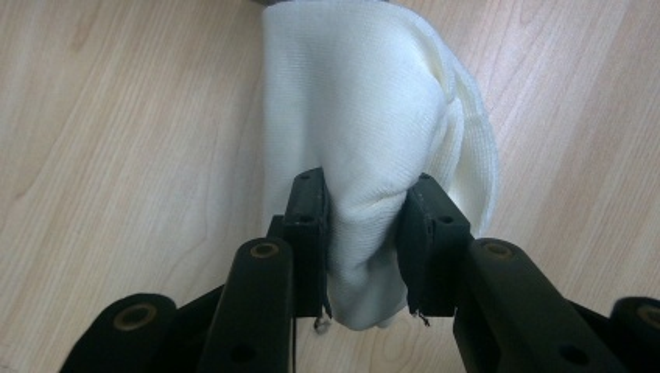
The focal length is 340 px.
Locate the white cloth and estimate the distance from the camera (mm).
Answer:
[382,131], 86 mm

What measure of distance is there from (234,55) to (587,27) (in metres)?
0.189

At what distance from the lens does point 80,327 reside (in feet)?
0.642

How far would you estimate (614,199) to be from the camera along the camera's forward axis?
6.99 inches

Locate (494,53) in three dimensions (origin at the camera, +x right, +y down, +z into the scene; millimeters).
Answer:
(87, -71, 179)

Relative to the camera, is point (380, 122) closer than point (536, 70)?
Yes

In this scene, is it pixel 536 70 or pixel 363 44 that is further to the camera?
pixel 536 70

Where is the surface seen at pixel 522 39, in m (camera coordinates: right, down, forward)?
(0.102, -0.078, 0.178)

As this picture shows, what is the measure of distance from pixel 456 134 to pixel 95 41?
0.670ft

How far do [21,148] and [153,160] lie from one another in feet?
0.260

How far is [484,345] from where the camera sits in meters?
0.063

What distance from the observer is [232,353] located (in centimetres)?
4.8

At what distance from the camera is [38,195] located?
19.4 centimetres

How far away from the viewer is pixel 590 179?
178 millimetres

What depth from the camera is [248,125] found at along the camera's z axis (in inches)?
7.37

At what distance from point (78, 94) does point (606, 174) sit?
294 millimetres

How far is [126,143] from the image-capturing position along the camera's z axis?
191 millimetres
